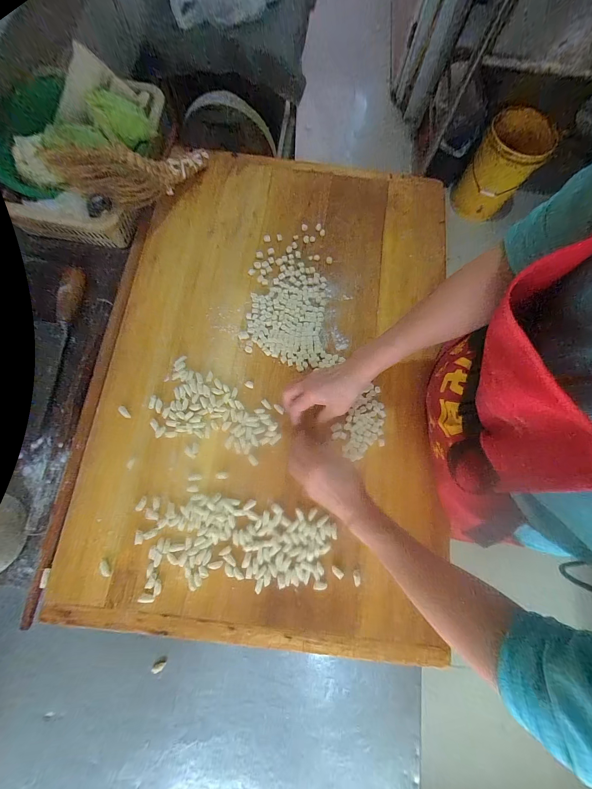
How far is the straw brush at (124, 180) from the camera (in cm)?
50.5
